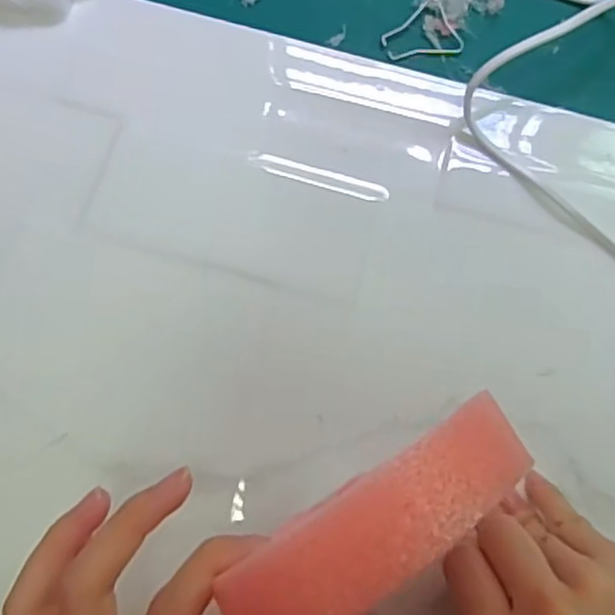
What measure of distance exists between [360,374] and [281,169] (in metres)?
0.102

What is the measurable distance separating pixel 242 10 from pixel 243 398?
0.661ft

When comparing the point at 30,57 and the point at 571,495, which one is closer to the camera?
the point at 571,495

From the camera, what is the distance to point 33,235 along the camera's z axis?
31.2 cm

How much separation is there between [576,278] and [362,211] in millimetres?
101

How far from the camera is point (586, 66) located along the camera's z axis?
35.4 cm

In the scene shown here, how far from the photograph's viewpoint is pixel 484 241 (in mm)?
321

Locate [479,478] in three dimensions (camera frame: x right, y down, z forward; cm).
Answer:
(4.6, 4.5, 19.6)

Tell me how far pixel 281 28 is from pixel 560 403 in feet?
0.744

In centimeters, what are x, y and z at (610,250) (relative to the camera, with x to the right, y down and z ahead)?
(13.9, -2.7, 31.9)

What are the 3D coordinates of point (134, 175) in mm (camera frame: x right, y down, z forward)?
(-80, -62, 320)

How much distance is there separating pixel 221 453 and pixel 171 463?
2.0 cm

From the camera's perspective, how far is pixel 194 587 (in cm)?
21.6

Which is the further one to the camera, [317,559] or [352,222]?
[352,222]

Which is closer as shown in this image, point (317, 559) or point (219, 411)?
point (317, 559)

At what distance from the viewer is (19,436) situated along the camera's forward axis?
29.2cm

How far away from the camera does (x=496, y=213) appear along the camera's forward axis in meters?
0.323

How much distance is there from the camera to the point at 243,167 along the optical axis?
0.324m

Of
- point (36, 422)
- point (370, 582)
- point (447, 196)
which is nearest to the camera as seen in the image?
point (370, 582)

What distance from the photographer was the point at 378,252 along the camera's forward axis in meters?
0.320

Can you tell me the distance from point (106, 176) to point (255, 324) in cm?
9.8

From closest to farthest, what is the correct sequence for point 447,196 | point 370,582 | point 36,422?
point 370,582 → point 36,422 → point 447,196

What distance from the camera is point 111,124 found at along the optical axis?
32.5cm
